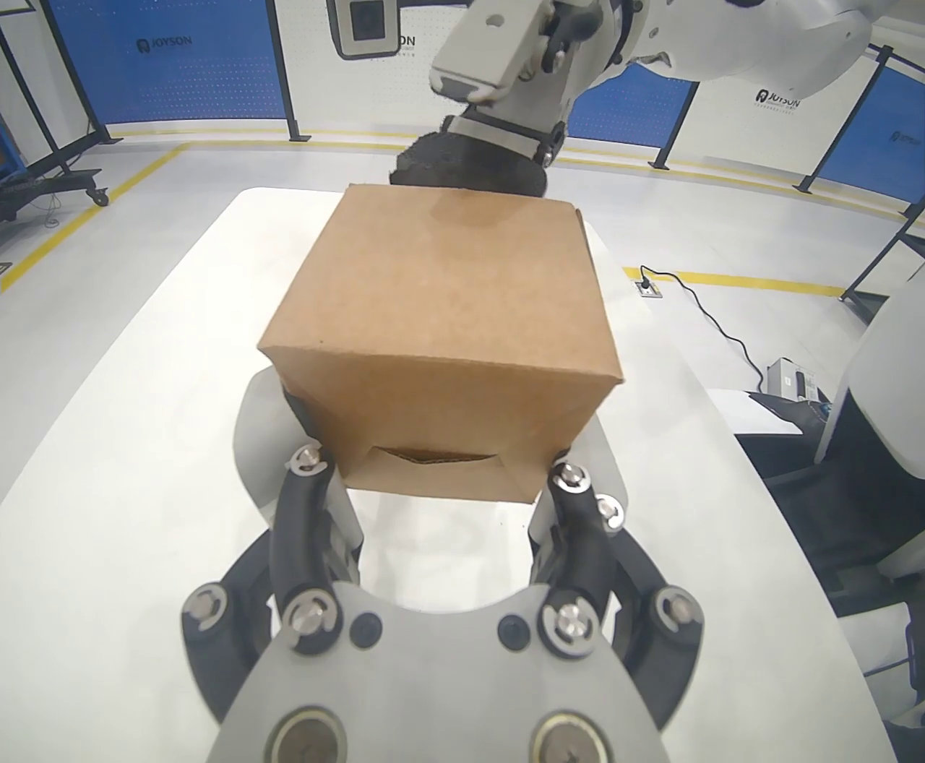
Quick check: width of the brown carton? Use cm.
8.0 cm

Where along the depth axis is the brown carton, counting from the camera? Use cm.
7.8 cm

